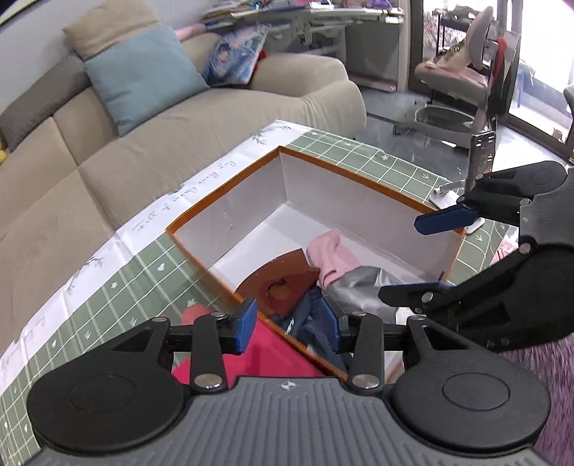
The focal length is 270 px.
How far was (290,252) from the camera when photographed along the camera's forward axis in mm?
387

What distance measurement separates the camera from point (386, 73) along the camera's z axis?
1726mm

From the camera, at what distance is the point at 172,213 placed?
494 millimetres

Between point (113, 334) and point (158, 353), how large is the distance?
374mm

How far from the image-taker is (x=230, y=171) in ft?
1.83

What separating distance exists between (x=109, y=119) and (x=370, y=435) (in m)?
1.21

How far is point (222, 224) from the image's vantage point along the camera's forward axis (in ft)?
1.21

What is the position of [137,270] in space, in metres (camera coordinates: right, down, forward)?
(-0.262, 0.055, 0.412)

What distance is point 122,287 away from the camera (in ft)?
1.29

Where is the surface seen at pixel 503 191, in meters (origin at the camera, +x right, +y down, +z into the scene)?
(0.139, -0.031, 0.130)

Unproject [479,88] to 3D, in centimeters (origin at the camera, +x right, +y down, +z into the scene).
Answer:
(91.1, -72.0, 87.9)

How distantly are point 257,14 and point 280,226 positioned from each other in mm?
1169

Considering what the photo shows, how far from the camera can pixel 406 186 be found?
462 millimetres

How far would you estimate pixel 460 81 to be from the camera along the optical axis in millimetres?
899

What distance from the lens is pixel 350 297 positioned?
0.918 feet

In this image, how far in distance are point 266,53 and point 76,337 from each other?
1291mm

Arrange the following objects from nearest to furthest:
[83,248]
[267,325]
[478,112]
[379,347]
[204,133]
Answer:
[379,347], [267,325], [83,248], [204,133], [478,112]

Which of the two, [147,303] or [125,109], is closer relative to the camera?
[147,303]

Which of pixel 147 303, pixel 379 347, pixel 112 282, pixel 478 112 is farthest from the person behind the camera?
pixel 478 112

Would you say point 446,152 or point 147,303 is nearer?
point 147,303

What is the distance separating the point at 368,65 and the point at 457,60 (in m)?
1.08

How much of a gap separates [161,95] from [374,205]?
0.95 metres
